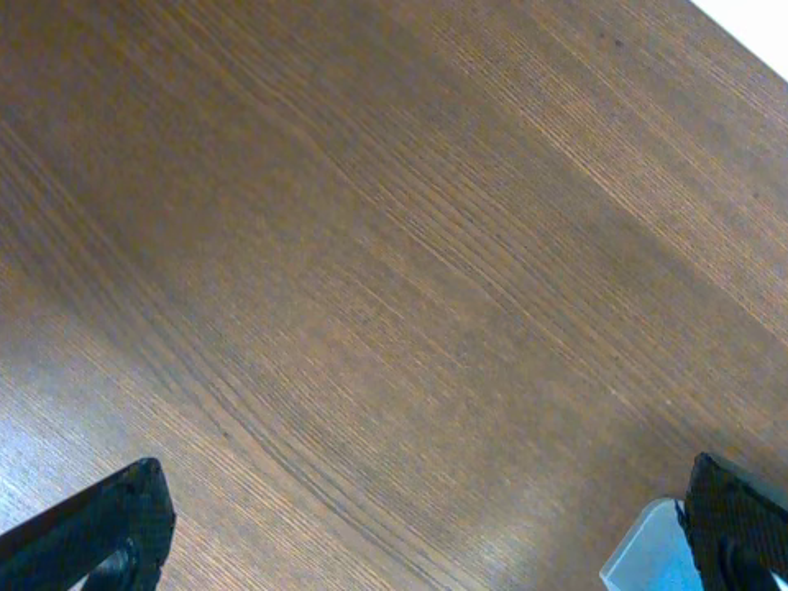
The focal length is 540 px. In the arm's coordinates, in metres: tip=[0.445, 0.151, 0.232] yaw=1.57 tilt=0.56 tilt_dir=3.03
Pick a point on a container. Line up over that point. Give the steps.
Container: pixel (647, 555)
Spot straight below the gripper: (403, 387)
Offset right in the picture ≈ 0.154 m
Offset up in the picture ≈ -0.103 m
Picture right, in the arm's axes = (cos(yaw), sin(yaw)) = (cos(1.57), sin(1.57)) = (0.001, 1.000)
Picture up, in the arm's axes = (-sin(yaw), cos(yaw)) = (-1.000, 0.001)
Move = offset right × picture right + offset up × picture up = 0.154 × (0.001, 1.000) + (-0.103) × (-1.000, 0.001) = (0.103, 0.154) m
New position = tip + move = (0.445, 0.151) + (0.103, 0.154) = (0.548, 0.305) m
Distance to move = √(0.103² + 0.154²) = 0.185 m
Lined up before moving (within 0.02 m)? 0.185 ≥ 0.02, so no
